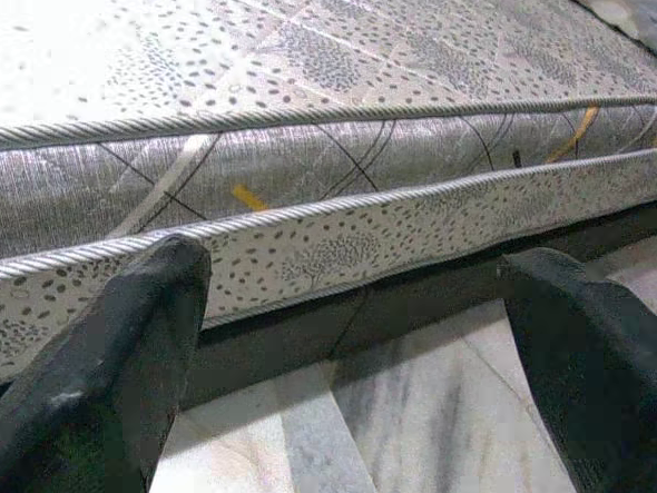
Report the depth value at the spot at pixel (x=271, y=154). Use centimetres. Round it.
31 cm
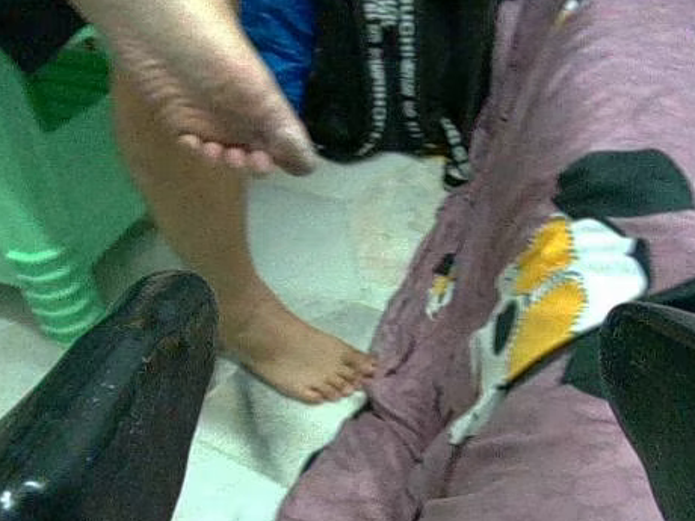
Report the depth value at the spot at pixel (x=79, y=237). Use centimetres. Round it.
79 cm
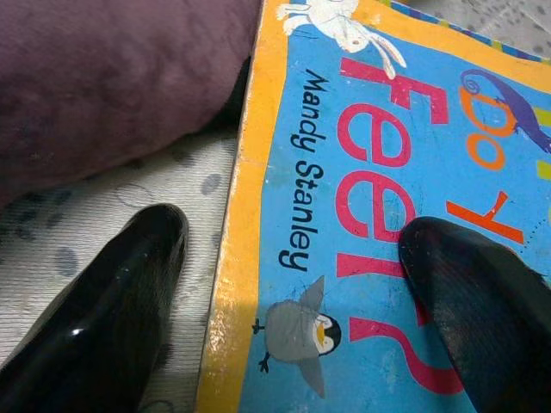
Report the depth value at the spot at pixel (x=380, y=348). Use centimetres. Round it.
9 cm
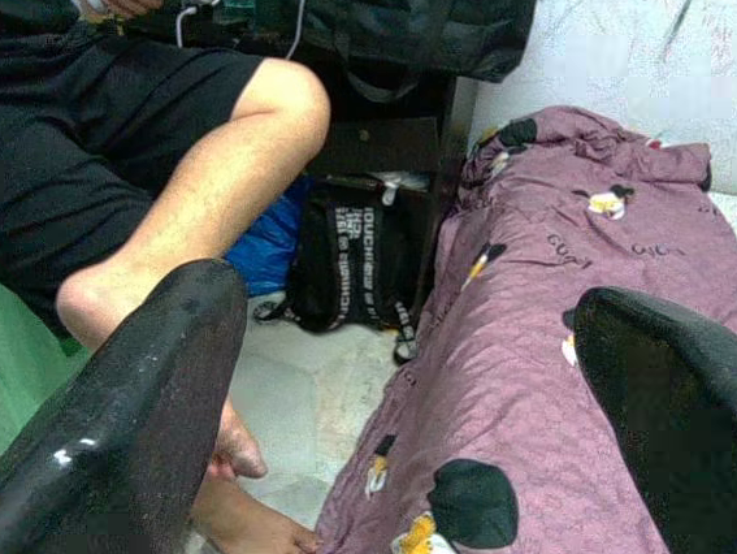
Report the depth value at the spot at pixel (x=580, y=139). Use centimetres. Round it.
119 cm
